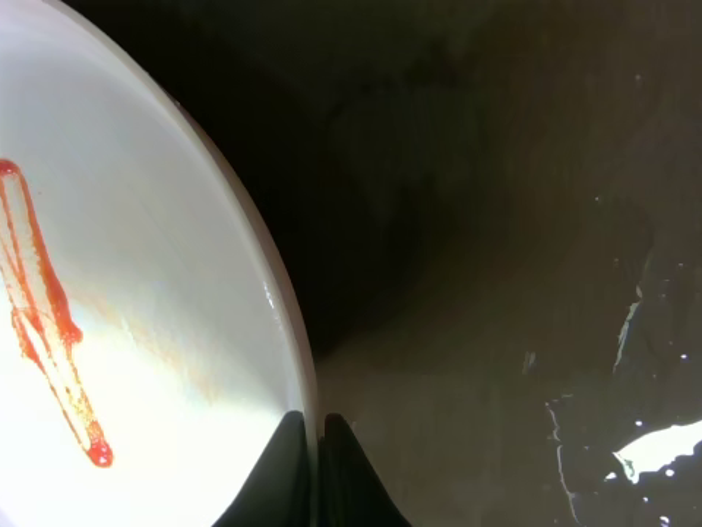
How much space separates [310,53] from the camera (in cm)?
9.4

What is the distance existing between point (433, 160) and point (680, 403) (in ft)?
0.218

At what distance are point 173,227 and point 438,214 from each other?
2.34 inches

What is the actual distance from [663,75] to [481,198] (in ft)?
0.110

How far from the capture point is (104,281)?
0.116 meters

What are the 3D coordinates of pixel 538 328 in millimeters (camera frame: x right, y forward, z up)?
(38, 99, -13)

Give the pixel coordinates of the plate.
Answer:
[54,278]

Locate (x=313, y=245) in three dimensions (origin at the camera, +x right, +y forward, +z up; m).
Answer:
(-0.009, 0.108, 0.004)

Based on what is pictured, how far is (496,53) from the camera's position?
0.085 metres

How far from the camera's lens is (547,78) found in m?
0.084

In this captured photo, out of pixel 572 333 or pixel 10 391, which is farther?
pixel 10 391

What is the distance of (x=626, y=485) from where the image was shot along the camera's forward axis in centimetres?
10.4

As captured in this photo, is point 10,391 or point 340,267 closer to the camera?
point 340,267

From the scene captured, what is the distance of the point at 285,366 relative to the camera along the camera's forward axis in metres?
0.108

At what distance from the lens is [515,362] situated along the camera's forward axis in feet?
0.336

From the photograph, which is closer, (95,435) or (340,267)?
(340,267)

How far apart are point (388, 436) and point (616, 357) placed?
0.054 metres

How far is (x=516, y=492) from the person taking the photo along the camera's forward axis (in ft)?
0.368
